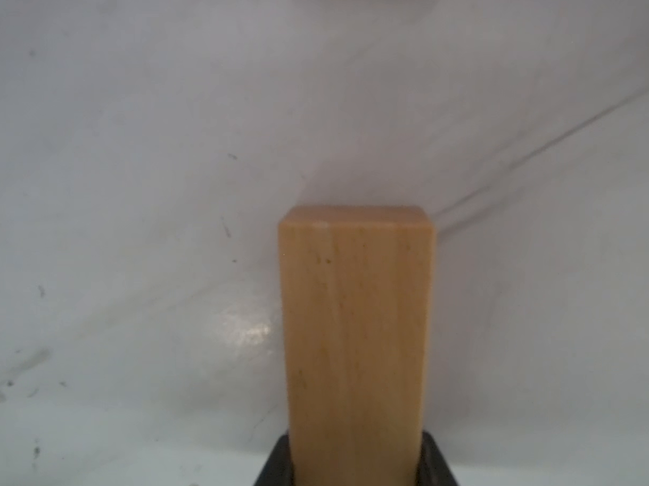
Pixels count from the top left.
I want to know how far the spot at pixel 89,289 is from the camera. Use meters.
Close to 0.090 meters.

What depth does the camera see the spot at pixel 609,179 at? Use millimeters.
Roughly 70 millimeters.

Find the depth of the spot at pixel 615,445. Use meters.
Maybe 0.086 meters.

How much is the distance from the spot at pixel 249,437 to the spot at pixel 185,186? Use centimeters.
roughly 6.4 centimeters

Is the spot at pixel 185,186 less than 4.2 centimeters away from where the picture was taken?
No.

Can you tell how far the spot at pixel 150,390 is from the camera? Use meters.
Somewhere near 0.097 meters.

